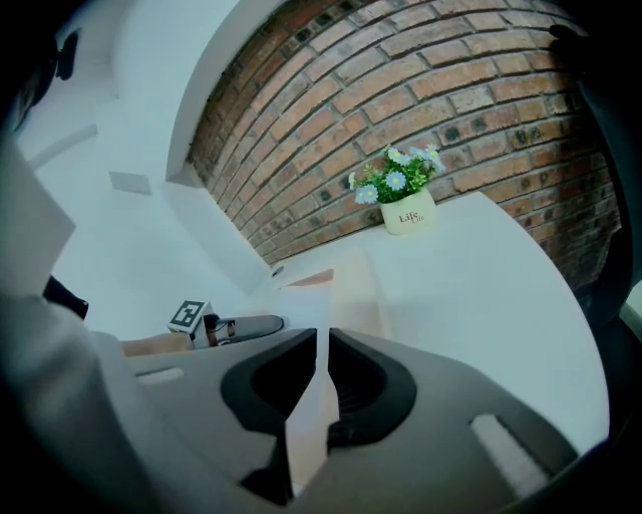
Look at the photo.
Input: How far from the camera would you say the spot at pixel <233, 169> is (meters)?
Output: 0.483 meters
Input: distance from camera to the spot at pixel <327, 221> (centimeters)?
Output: 48.7 centimeters
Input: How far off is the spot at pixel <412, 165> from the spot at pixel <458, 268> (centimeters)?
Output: 19.0 centimeters
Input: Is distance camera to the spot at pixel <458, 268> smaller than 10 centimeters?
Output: no
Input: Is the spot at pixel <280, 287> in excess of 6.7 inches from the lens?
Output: yes
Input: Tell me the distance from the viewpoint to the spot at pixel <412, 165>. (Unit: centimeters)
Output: 22.6 centimeters
